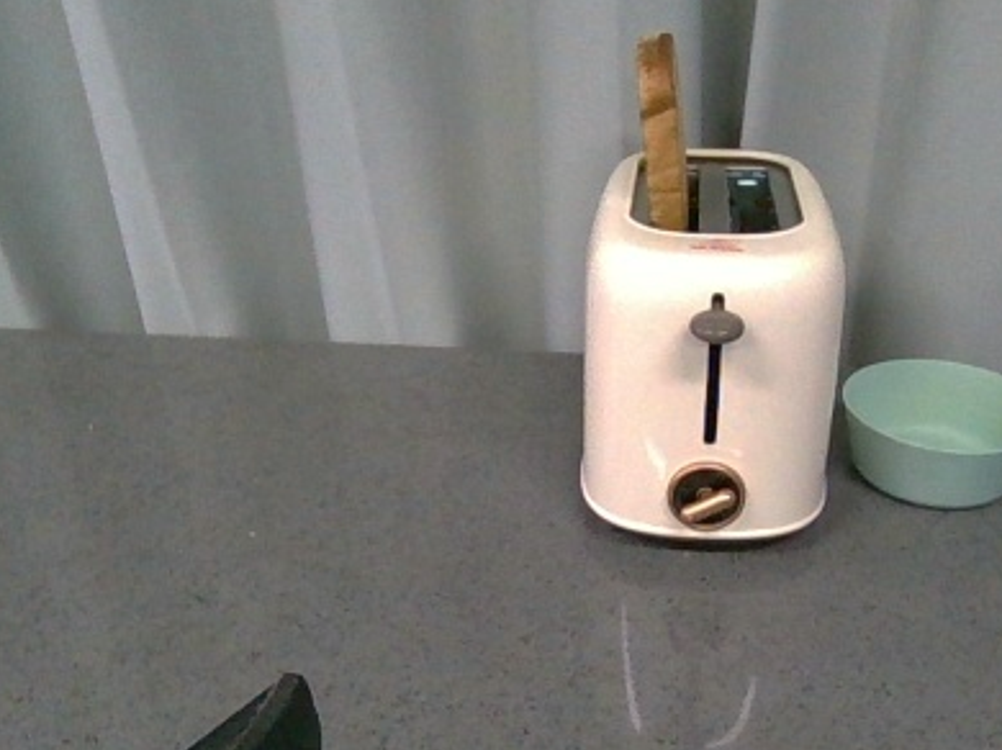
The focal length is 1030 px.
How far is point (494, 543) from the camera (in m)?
0.564
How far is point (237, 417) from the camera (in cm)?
69.5
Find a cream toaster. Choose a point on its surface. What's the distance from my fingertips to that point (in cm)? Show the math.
Where the fingertips would meet: at (715, 718), depth ≈ 10.2 cm
Cream toaster: at (715, 319), depth ≈ 46.2 cm
Forward = object depth − fingertip depth = 46.2 − 10.2 = 36.0 cm
Right of the fingertips ≈ 3.1 cm
Down from the fingertips ≈ -10.4 cm
Straight-line distance = √(forward² + right² + down²) = √(36.0² + 3.1² + (-10.4)²) = 37.6 cm
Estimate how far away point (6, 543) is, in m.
0.563
